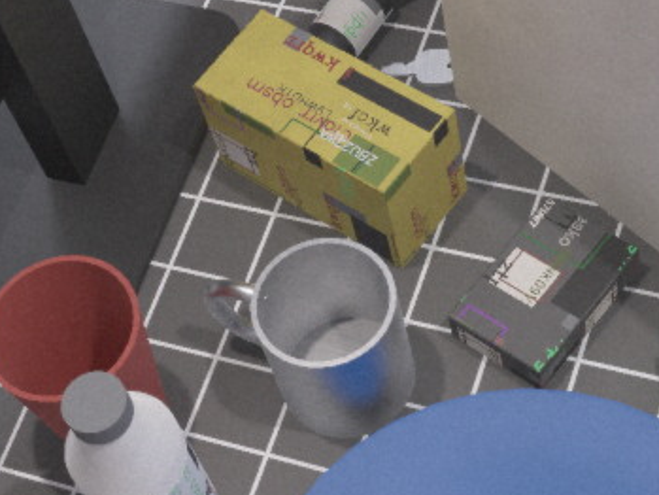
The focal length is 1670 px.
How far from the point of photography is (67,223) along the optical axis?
37.51 inches

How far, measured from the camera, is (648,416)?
2.711ft

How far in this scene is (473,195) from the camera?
0.931m

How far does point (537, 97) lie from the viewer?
2.891 ft

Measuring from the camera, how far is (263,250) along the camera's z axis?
3.066ft

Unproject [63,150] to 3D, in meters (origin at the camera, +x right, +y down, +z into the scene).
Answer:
(-0.150, -0.055, 0.934)

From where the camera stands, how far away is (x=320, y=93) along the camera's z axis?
0.886 meters

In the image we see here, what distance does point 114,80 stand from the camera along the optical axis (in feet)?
3.282

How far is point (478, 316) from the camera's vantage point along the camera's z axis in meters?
0.866

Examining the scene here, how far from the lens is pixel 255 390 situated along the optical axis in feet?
2.921
